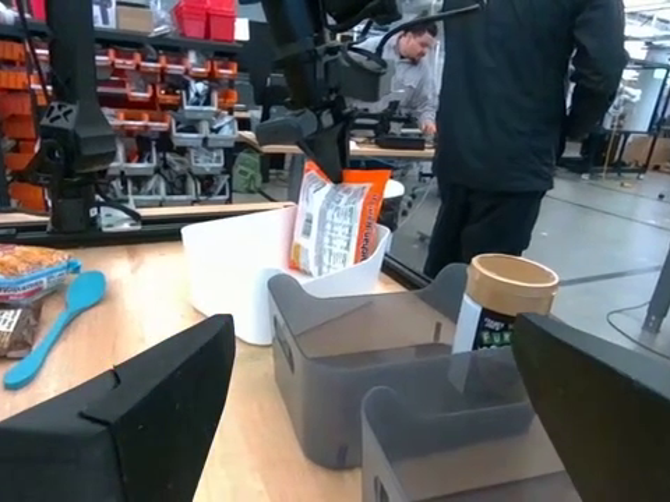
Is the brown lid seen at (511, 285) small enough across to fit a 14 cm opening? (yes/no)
Yes

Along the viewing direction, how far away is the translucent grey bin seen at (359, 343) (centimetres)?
41.3 cm

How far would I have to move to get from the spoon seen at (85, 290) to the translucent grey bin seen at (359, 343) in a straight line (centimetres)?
28.3 cm

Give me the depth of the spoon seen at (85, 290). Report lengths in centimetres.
45.9 cm

